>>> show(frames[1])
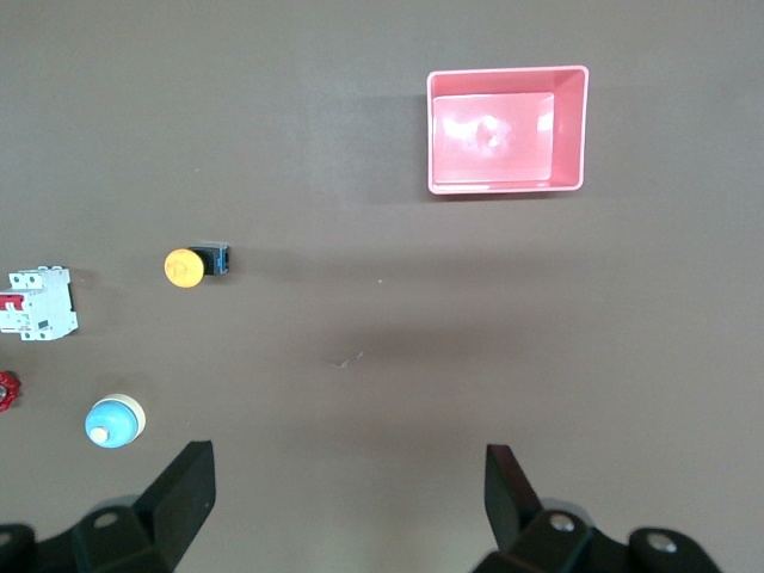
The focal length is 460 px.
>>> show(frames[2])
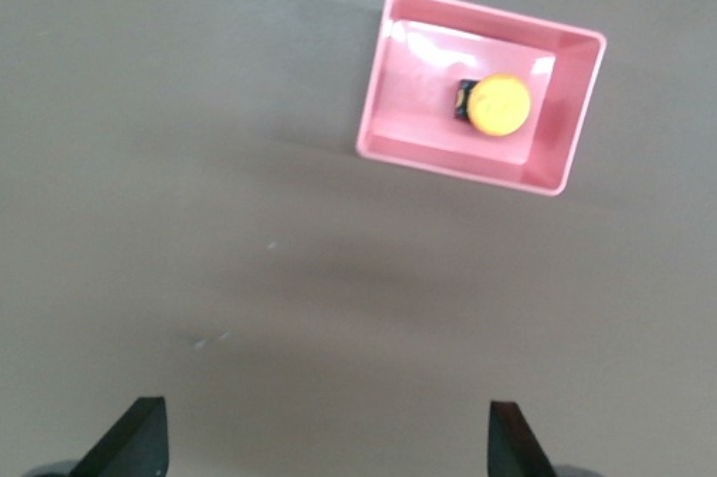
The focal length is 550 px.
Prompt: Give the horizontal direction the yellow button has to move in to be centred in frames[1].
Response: right

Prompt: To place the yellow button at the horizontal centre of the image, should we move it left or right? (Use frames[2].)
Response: left

